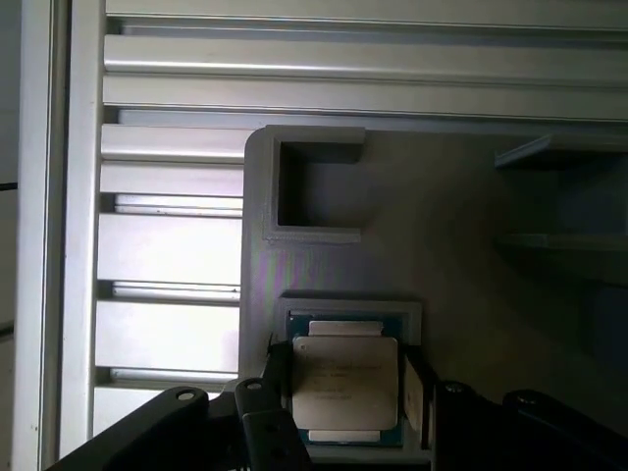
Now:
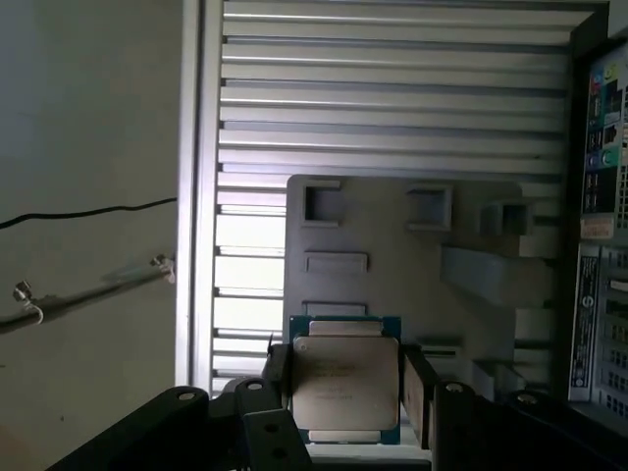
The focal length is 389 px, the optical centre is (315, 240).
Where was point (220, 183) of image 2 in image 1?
[107, 147]
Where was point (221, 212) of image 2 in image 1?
[114, 209]
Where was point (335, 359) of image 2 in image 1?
moved
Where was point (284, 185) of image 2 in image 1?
[238, 154]
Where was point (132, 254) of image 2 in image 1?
hidden
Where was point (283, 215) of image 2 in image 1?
[236, 215]
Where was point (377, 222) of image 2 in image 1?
[435, 228]
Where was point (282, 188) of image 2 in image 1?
[234, 160]
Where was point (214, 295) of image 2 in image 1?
[99, 379]
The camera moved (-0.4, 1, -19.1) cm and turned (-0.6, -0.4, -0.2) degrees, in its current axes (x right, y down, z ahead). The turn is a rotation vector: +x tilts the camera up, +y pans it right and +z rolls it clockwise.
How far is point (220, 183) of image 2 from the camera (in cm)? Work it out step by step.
In image 1: (107, 147)
Lens distortion: small
With the camera's turn undone = (107, 147) rotated by (0.6, 0.4, 0.2) degrees = (110, 142)
Shift in x = 110 − 220 = -110 px
Pixels from centre = 110 − 315 = -205 px
Depth = (focal length × move right − pixels from centre × move ahead) ÷ shift = (389 × (-0.4) − (-205) × (-19.1)) ÷ (-110) = (-155.6 − 3915.5) ÷ (-110) = -4071.1 ÷ (-110) = 37.0 cm
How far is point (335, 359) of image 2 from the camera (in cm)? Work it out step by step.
In image 1: it moved, so can't triangulate
Depth ≈ 15.5 cm
